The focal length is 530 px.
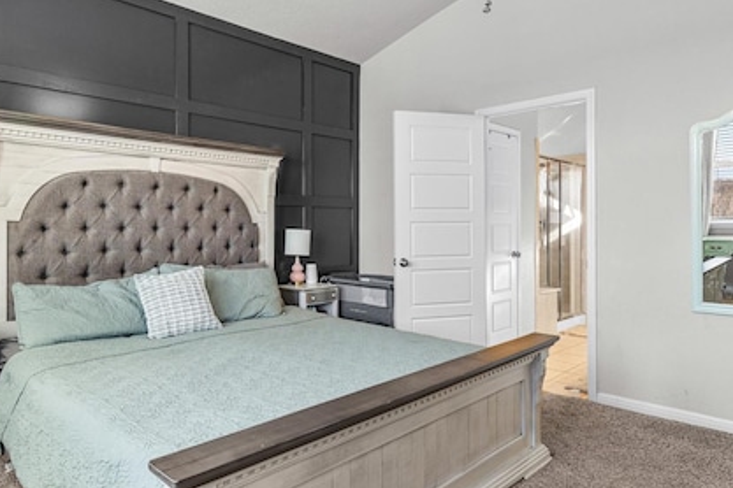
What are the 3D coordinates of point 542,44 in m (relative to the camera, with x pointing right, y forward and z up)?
(1.23, 3.87, 1.42)

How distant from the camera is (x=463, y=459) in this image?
218 centimetres

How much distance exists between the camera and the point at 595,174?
369 centimetres

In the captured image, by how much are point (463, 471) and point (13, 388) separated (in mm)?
1868

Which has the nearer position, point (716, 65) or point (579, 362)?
point (716, 65)

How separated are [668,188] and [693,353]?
3.28 ft

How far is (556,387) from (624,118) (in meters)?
1.94

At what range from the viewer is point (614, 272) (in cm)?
366

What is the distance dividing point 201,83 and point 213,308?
5.37 ft

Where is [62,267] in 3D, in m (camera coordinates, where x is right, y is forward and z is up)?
(-1.69, 2.77, -0.13)

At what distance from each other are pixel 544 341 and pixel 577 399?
1.41 meters

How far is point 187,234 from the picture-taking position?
133 inches

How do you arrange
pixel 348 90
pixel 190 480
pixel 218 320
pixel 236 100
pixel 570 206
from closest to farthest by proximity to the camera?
pixel 190 480
pixel 218 320
pixel 236 100
pixel 348 90
pixel 570 206

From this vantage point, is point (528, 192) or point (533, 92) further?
point (528, 192)

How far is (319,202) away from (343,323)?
1675mm

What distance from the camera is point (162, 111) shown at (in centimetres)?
338

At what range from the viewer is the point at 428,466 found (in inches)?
78.3

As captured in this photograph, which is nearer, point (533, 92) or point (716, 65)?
point (716, 65)

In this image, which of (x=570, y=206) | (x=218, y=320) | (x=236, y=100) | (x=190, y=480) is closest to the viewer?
(x=190, y=480)

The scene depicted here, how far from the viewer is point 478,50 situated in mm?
4193

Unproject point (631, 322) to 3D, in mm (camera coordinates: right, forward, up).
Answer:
(1681, 3614, -497)

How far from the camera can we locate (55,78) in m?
2.84

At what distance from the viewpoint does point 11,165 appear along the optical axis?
2599mm
